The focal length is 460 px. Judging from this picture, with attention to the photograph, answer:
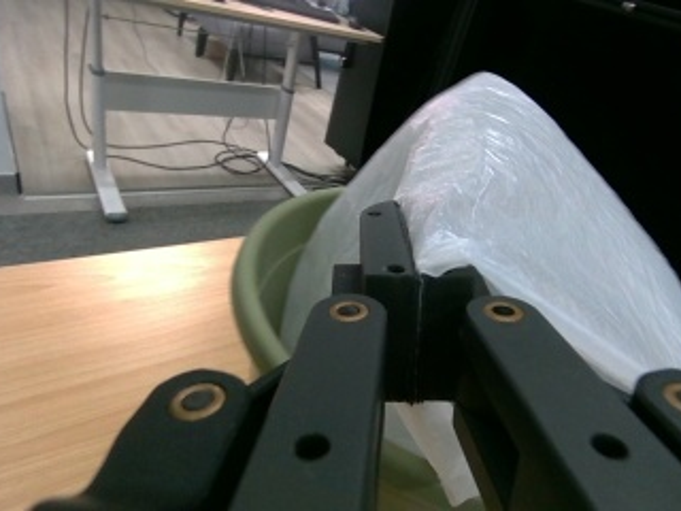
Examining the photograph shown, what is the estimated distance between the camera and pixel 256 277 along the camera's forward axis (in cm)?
20.1

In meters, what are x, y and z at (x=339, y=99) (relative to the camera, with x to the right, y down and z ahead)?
(-0.001, -0.727, 2.146)

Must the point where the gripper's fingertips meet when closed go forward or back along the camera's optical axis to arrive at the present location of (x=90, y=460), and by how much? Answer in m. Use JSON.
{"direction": "forward", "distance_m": 0.209}

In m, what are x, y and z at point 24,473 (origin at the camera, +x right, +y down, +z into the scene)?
(-0.197, 0.137, 0.301)

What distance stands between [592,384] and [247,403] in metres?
0.046

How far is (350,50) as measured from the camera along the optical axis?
1.965m

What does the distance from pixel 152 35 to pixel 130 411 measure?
13.381ft

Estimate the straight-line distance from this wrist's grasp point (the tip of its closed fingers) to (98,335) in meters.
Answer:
0.376

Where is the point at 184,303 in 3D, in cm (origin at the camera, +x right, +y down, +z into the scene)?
(-15.1, 4.7, 46.1)

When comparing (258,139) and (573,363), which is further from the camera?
(258,139)

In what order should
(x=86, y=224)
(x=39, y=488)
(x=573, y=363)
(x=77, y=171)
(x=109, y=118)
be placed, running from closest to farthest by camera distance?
(x=573, y=363), (x=39, y=488), (x=86, y=224), (x=77, y=171), (x=109, y=118)

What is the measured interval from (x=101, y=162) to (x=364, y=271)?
1.935m

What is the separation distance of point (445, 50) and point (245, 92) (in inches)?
33.84

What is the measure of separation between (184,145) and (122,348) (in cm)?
198.1

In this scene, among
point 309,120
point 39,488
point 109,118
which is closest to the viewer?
point 39,488

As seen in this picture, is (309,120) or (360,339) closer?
(360,339)

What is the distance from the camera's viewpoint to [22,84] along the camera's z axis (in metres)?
2.319

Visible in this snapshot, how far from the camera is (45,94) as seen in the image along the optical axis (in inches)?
90.38

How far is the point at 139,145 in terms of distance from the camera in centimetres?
211.3

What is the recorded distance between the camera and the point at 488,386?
69mm

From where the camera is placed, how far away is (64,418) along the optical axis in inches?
13.28

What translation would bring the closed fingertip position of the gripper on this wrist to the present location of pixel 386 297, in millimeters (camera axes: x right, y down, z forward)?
(-3, 13, -19)

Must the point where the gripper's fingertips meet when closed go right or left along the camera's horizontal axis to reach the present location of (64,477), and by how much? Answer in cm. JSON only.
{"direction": "left", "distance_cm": 18.7}

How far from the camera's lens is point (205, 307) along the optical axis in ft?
1.514

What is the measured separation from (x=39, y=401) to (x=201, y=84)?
1711 millimetres

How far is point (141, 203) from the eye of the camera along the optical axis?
5.687 feet

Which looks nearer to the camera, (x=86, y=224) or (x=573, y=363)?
(x=573, y=363)
